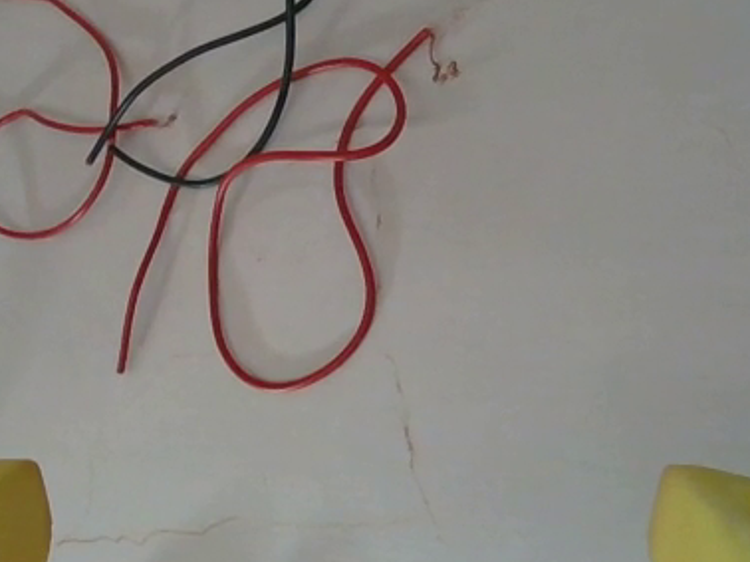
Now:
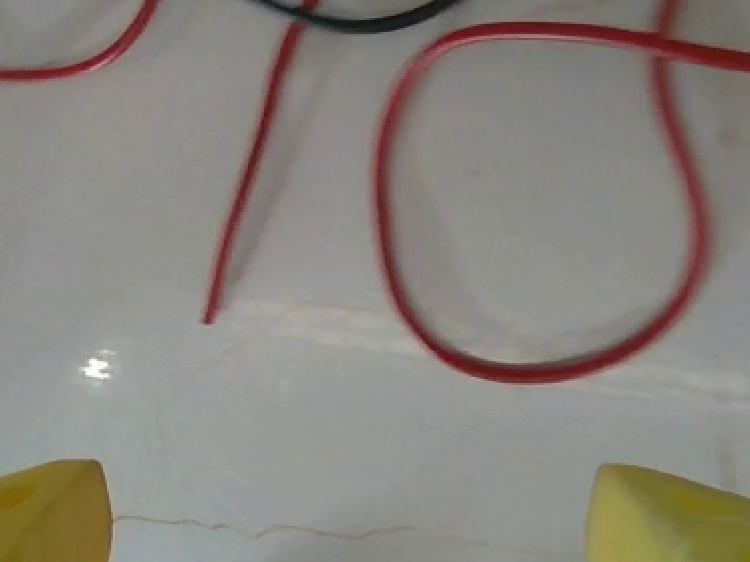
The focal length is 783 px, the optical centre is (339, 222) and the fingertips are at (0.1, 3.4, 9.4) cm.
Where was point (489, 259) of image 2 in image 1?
[269, 310]
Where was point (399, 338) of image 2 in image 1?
[224, 371]
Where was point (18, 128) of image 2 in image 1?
[36, 265]
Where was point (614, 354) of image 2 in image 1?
[338, 363]
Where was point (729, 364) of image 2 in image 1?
[398, 361]
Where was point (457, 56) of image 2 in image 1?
[245, 181]
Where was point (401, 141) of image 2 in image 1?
[222, 240]
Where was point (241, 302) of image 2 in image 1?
[141, 359]
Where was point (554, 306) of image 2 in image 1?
[305, 336]
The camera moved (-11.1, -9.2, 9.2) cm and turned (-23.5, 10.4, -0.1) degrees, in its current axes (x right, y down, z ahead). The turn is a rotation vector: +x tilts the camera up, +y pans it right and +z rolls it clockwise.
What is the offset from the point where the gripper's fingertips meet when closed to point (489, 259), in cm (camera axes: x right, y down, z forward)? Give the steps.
In image 1: (269, 310)
Lens distortion: small
Corrected for the turn = (269, 310) rotated by (23.5, -10.4, 0.1) degrees = (114, -23)
Shift in x = 114 - 489 = -375 px
Pixels from centre = 114 - 339 = -225 px
Depth = (focal length * move right - pixels from centre * move ahead) / shift = (783 * (-11.1) - (-225) * 9.2) / (-375) = (-8691.3 - (-2070)) / (-375) = -6621.3 / (-375) = 17.7 cm
Right of the camera = (x - centre x) * depth / focal length = (489 - 339) * 17.7 / 783 = 3.4 cm
Down from the camera = (y - centre y) * depth / focal length = (259 - 222) * 17.7 / 783 = 0.8 cm
Offset = (right, down, depth) - fingertips = (3.4, 0.8, 17.7) - (0.1, 3.4, 9.4) = (3.3, -2.6, 8.3) cm
Between the fingers? no
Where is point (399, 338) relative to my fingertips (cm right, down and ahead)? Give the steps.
In image 1: (224, 371)
Lens distortion: small
Corrected for the turn = (224, 371) rotated by (23.5, -10.4, 0.1) degrees = (70, 43)
Shift in x = 70 - 399 = -329 px
Pixels from centre = 70 - 339 = -269 px
Depth = (focal length * move right - pixels from centre * move ahead) / shift = (783 * (-11.1) - (-269) * 9.2) / (-329) = (-8691.3 - (-2474.8)) / (-329) = -6216.5 / (-329) = 18.9 cm
Right of the camera = (x - centre x) * depth / focal length = (399 - 339) * 18.9 / 783 = 1.4 cm
Down from the camera = (y - centre y) * depth / focal length = (338 - 222) * 18.9 / 783 = 2.8 cm
Offset = (right, down, depth) - fingertips = (1.4, 2.8, 18.9) - (0.1, 3.4, 9.4) = (1.3, -0.6, 9.5) cm
Between the fingers? no
